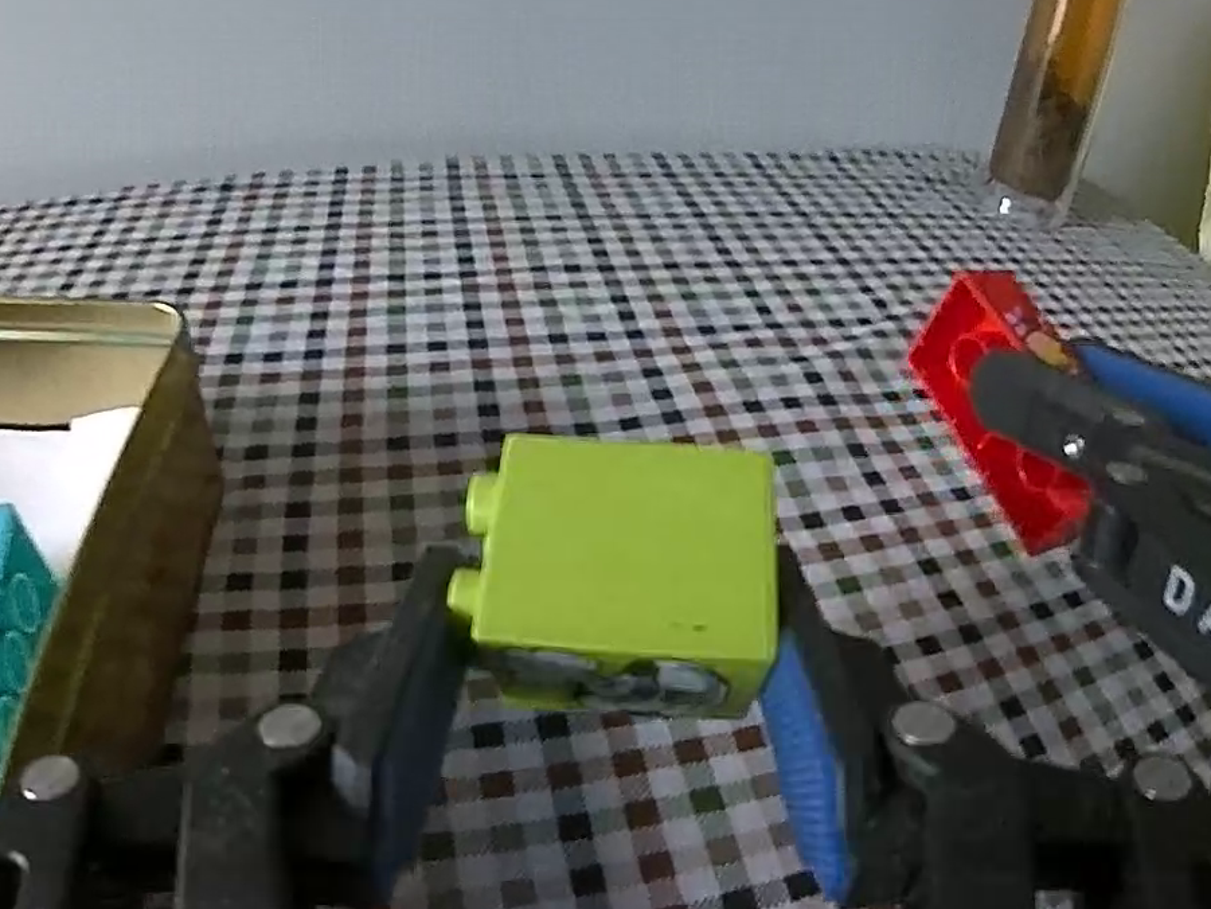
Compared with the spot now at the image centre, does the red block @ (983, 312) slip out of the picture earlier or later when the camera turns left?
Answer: Earlier.
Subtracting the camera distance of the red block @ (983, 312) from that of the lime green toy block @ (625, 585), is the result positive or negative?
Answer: Negative.
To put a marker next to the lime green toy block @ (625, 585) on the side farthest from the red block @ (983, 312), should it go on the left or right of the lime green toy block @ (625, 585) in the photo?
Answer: Left.
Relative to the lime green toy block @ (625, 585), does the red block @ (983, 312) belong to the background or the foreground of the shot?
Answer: The background.
